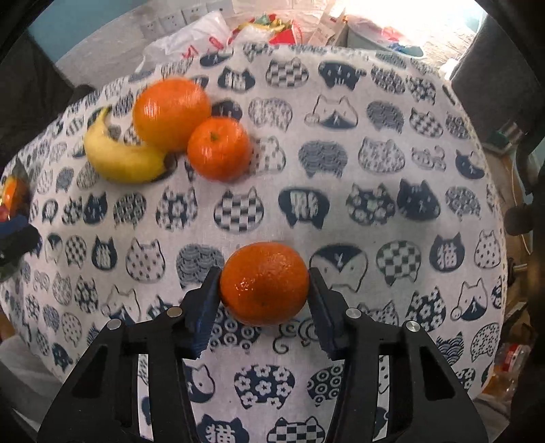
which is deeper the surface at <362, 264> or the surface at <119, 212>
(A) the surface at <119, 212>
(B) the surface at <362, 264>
A
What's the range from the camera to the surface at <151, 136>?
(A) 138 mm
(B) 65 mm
A
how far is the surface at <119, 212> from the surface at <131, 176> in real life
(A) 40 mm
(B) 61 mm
A
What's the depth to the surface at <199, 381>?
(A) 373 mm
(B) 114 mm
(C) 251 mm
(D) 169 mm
B
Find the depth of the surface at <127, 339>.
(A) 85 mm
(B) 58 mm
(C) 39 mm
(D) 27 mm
B
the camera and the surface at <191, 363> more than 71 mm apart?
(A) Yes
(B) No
A
